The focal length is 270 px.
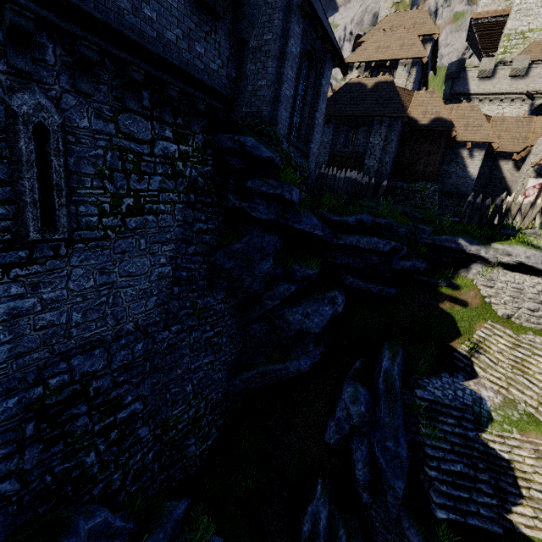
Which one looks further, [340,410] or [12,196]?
[340,410]

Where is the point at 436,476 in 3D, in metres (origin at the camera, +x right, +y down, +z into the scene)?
(5.72, 7.09, 9.36)

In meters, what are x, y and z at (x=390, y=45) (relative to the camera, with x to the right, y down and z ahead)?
(10.40, -19.58, 23.52)

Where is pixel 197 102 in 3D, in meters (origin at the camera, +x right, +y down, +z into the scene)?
(-2.05, -4.70, 7.58)

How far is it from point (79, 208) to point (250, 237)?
5775mm

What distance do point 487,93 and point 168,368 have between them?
43.3 meters

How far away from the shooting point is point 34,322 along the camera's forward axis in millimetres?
5852

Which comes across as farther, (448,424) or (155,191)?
(448,424)

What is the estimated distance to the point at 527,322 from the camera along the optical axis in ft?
49.1

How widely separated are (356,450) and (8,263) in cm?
1174

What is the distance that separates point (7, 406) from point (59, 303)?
220cm

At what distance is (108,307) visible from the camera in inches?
286

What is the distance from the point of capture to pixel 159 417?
9.18 meters

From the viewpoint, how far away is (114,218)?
266 inches

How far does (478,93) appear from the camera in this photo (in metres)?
31.8

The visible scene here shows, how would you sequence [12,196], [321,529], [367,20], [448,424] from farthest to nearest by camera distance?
1. [367,20]
2. [448,424]
3. [321,529]
4. [12,196]

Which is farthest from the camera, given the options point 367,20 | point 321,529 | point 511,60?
point 367,20

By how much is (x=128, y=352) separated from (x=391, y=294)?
13117 mm

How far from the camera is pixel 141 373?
826 cm

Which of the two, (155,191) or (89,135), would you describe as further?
(155,191)

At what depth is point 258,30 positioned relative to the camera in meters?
10.2

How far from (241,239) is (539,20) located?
159ft

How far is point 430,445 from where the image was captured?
1005 cm
